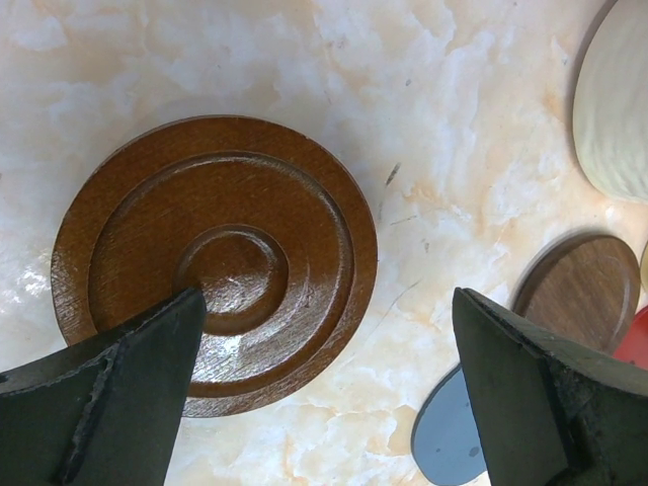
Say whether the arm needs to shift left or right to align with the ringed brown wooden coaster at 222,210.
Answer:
left
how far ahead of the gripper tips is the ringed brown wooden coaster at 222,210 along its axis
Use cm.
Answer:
1.9
